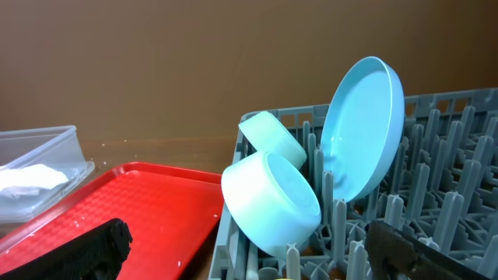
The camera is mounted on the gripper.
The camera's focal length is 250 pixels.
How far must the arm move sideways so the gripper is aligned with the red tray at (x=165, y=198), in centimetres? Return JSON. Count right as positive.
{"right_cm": -14.2}
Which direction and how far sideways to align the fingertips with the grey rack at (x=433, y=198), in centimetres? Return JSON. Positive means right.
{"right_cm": 24.4}
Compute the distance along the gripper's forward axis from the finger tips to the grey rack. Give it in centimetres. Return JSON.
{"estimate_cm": 19.7}
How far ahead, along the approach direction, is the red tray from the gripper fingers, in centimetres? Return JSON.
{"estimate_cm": 27.9}
